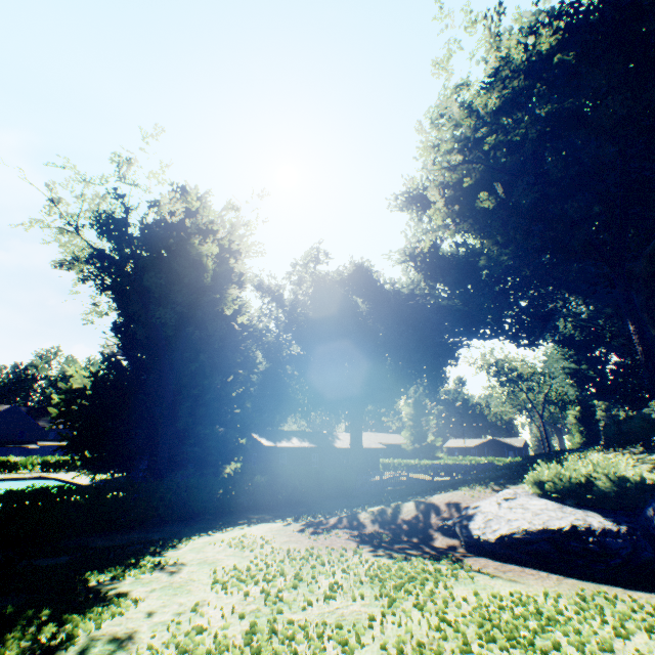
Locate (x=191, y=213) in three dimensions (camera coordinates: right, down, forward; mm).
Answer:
(-10830, -9114, 26156)

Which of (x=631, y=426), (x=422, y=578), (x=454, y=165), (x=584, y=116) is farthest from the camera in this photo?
(x=454, y=165)

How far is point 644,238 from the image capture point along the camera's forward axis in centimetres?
2623

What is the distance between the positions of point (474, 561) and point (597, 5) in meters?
22.8

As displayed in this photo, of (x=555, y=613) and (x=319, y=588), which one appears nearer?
(x=555, y=613)

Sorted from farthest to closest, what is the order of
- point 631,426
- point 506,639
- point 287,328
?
point 287,328 > point 631,426 > point 506,639

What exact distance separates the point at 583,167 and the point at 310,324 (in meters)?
27.3

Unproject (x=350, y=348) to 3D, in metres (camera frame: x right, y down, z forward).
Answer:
(2.64, 2.41, 37.56)

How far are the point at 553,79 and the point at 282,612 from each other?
20.9 m

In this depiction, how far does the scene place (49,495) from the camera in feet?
40.5

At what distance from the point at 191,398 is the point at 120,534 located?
9716 millimetres

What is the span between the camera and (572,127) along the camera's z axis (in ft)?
55.9

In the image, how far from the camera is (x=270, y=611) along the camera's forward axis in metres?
5.21

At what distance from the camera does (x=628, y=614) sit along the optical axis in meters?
5.15

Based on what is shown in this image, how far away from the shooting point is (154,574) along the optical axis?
6.67 meters

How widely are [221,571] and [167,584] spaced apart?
1.09m

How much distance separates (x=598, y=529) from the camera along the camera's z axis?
7.21 m

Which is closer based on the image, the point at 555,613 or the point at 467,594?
the point at 555,613

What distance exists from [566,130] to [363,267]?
77.4 ft

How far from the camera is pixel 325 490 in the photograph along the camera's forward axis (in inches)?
904

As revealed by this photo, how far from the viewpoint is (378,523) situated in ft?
35.0

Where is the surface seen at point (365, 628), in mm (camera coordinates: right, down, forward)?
(538, 4224, 4590)

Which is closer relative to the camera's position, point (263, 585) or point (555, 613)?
point (555, 613)
